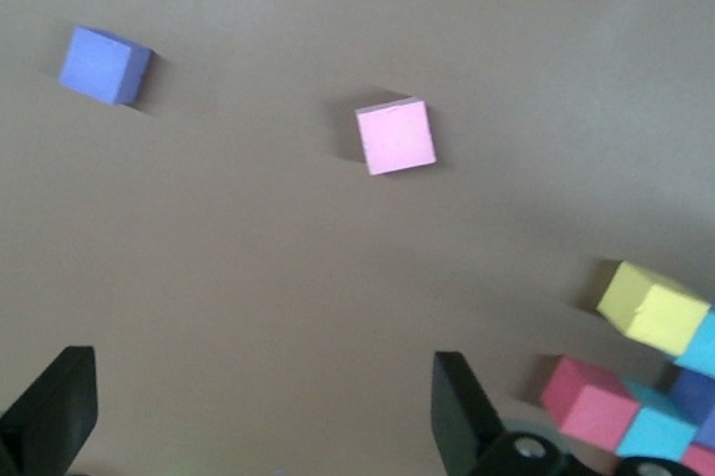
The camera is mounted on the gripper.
1. Aligning with the loose pink cube seen at (x=397, y=134). Lateral correction? Vertical correction? A rough figure will do.
100 mm to the right, 58 mm up
2. If we only count the gripper's forward direction, how far is the loose pink cube seen at (x=397, y=134) from the fingertips? A rough figure will do.
about 381 mm
